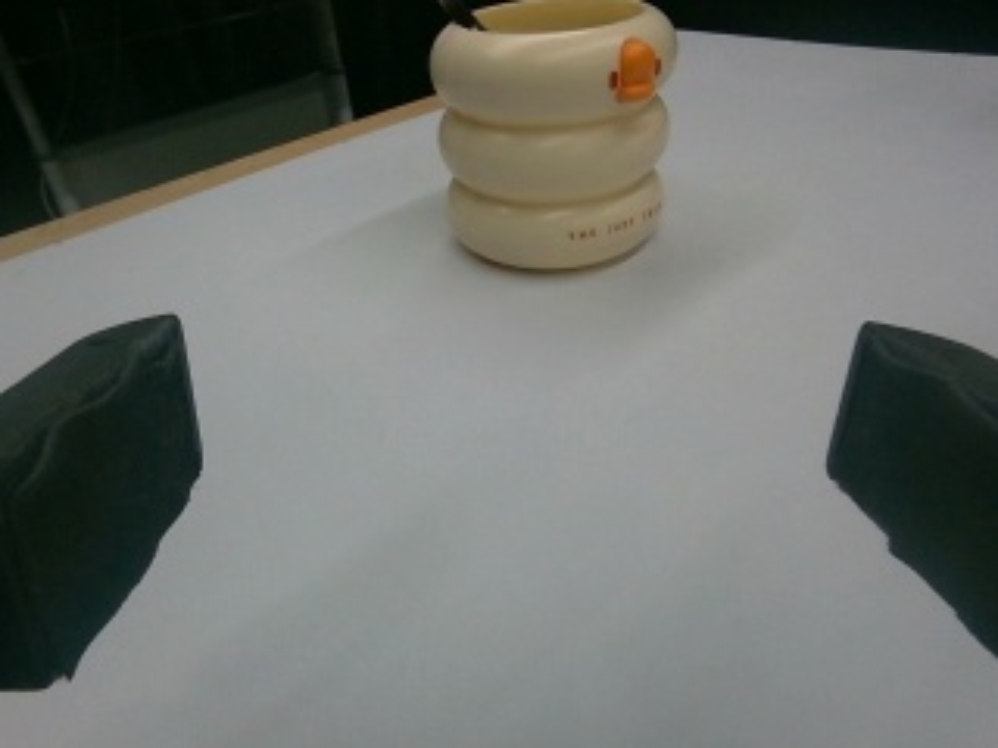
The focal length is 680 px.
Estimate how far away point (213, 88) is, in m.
1.785
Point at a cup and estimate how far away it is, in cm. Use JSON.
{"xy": [553, 129], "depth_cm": 26.8}
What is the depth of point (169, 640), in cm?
17.2
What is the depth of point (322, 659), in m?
0.164
